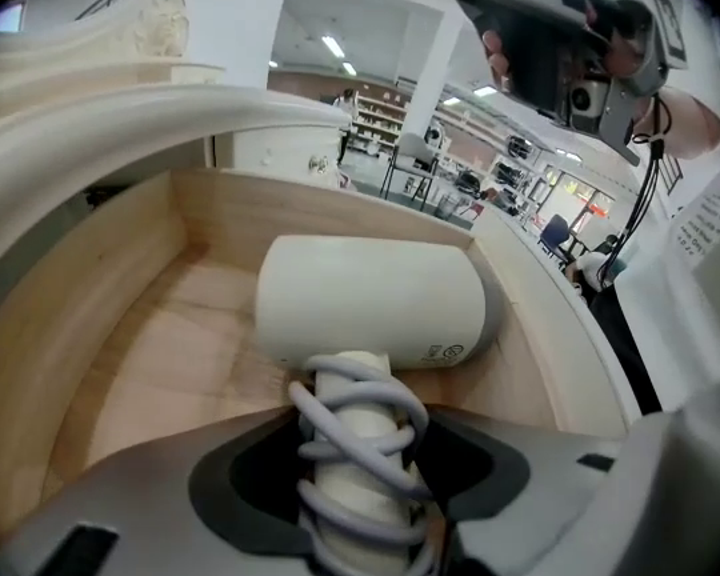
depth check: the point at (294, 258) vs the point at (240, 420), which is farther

the point at (294, 258)

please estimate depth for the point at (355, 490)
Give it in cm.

4.9 cm

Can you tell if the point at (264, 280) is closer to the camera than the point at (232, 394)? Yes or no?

yes

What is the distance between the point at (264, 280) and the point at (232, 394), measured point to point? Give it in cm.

7.8 cm

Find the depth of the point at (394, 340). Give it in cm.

8.4 cm

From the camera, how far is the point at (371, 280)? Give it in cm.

8.0 cm

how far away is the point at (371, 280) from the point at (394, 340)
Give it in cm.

2.8 cm

